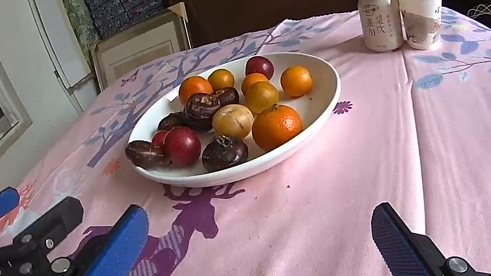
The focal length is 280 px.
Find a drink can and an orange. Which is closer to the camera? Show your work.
Drink can: at (378, 10), depth ≈ 35.0 cm
Orange: at (277, 124), depth ≈ 23.9 cm
Compare the depths: 23.9 < 35.0
Closer to the camera: orange
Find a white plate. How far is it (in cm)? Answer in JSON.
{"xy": [316, 106], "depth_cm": 30.5}
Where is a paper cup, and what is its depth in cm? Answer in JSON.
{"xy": [419, 3], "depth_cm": 30.9}
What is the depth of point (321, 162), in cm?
24.4
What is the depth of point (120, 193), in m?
0.29
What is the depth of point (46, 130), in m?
1.12
